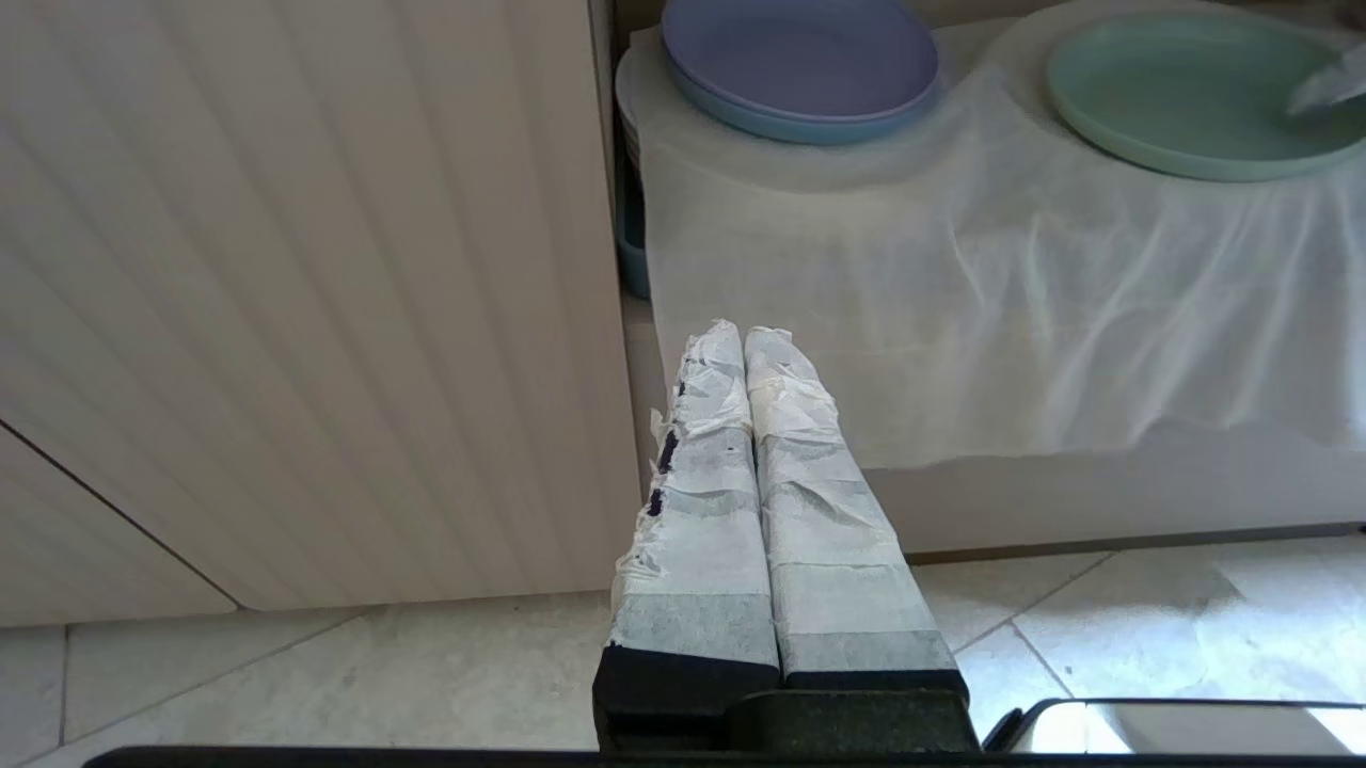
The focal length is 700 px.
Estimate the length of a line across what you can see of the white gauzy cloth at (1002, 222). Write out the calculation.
True span ~ 32.1 cm
Endpoints: (995, 42), (1012, 454)
Span in the image = sqrt((1012 - 995)**2 + (454 - 42)**2) = 412 px
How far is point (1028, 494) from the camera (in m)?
0.65
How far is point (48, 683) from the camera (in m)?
0.71
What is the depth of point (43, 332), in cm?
38.9
